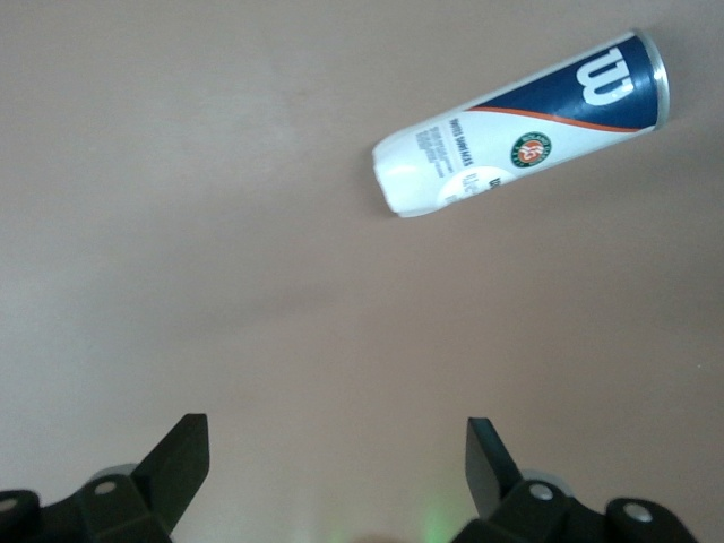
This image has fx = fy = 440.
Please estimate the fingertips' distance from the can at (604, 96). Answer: ~0.289 m
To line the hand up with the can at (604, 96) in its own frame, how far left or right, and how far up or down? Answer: 0.175 m to the right and 0.173 m up
